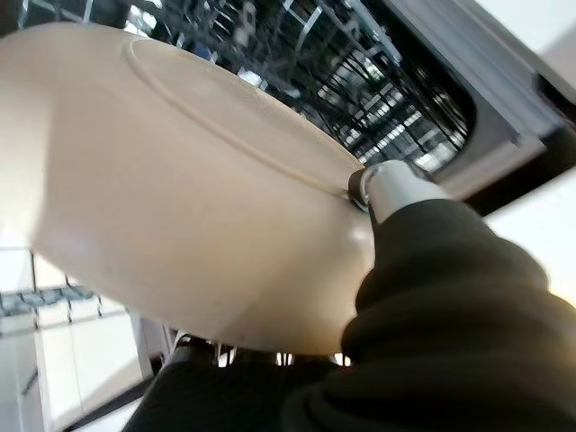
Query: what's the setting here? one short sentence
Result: It looks like an open dishwasher with wire racks.
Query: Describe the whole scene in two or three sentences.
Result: A large, pale round dish with a raised ring on its underside fills much of the view, tilted close to the camera. A dark ribbed gripper part with a silvery tip is at the lower right, touching or nearly touching the dish. Behind it is what looks like an open dishwasher with wire racks, and the right side is washed out by bright light.
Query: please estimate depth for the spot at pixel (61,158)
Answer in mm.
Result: 81 mm
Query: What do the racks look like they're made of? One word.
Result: Wire
